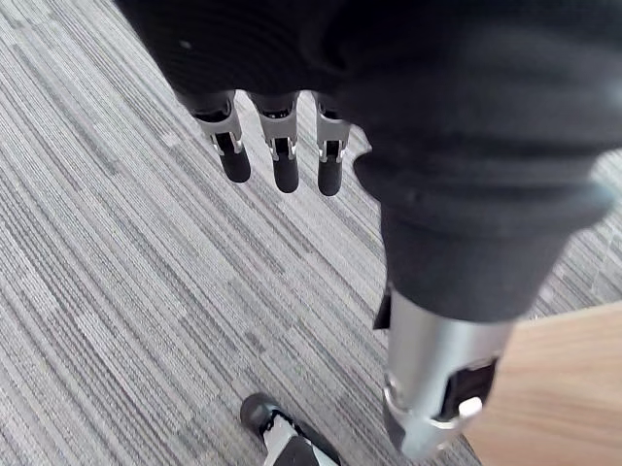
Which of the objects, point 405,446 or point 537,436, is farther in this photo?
point 537,436

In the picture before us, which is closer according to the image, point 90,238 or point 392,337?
point 392,337

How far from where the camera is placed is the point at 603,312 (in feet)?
0.889

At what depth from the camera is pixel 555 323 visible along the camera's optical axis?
30.4 cm

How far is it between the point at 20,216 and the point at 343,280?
1.931 feet

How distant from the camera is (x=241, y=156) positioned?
158mm

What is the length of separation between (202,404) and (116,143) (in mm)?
533

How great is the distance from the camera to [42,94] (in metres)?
0.602

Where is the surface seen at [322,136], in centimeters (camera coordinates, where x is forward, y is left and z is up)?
(14.3, 0.0, 5.1)

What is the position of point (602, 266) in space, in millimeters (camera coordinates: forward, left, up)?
(913, -858, -74)

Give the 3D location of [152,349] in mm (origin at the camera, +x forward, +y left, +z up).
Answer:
(479, 274, -174)

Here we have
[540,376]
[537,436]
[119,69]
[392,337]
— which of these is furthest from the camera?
[119,69]

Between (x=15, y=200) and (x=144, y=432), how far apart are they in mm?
451

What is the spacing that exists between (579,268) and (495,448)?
691 millimetres

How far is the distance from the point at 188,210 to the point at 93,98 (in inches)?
13.04

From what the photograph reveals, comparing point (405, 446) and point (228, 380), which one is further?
point (228, 380)

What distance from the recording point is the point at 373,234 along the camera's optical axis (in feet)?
2.307

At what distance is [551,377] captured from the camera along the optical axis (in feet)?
1.084

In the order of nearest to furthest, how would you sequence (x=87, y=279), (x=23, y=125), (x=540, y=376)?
(x=540, y=376) < (x=87, y=279) < (x=23, y=125)

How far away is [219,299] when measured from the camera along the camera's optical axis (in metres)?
0.541

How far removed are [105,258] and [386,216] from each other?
605mm

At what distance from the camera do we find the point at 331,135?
0.454 feet

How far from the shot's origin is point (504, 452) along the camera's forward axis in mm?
444
